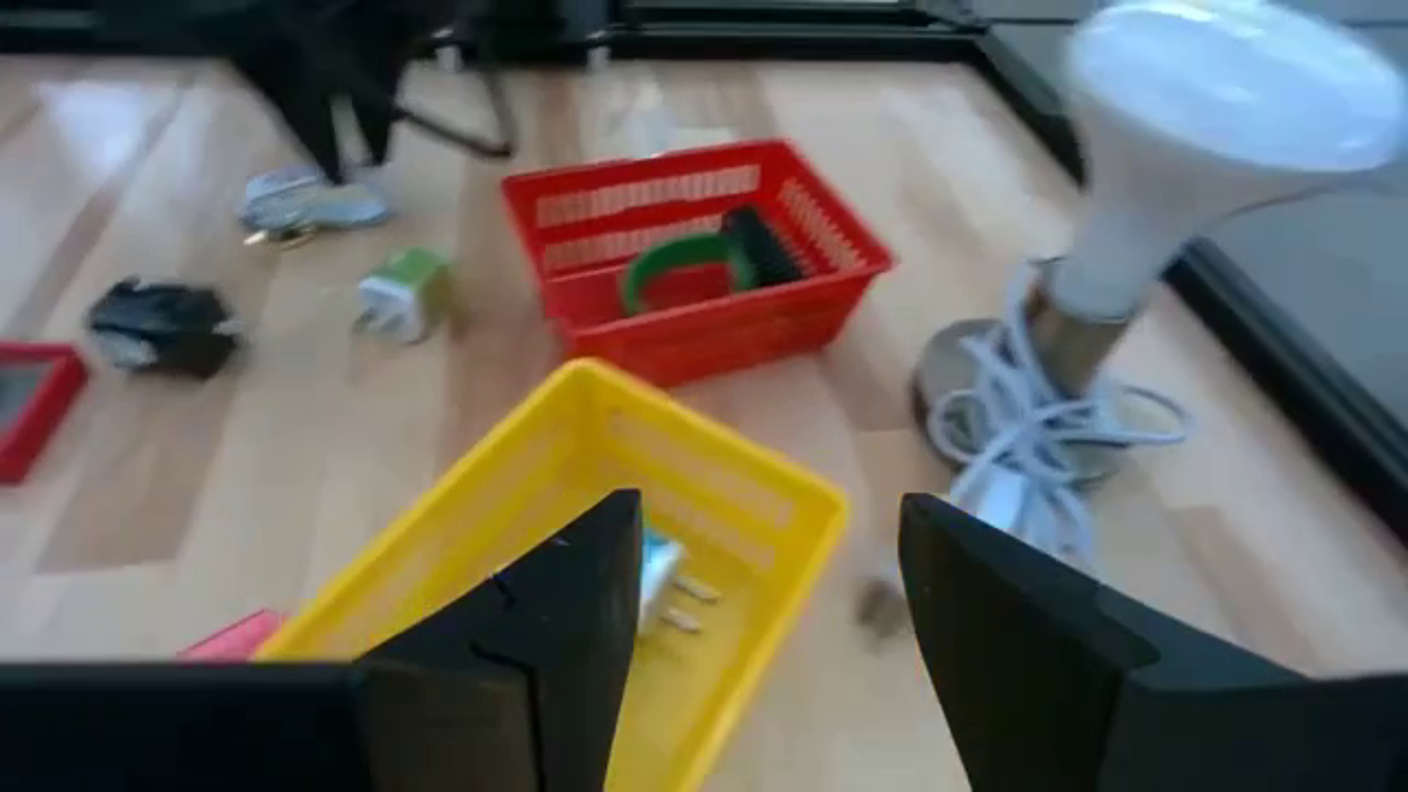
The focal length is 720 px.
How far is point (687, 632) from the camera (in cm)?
25.3
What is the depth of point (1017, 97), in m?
0.547
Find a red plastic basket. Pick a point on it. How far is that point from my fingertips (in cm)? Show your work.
Where the fingertips would meet: pixel (775, 523), depth ≈ 10.9 cm
Red plastic basket: pixel (595, 210), depth ≈ 35.5 cm
Forward = object depth - fingertip depth = 35.5 - 10.9 = 24.6 cm
Right of the fingertips ≈ -6.5 cm
Down from the fingertips ≈ -11.4 cm
Distance = sqrt(forward^2 + right^2 + down^2) = sqrt(24.6^2 + (-6.5)^2 + (-11.4)^2) = 27.9 cm
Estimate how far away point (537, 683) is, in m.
0.061
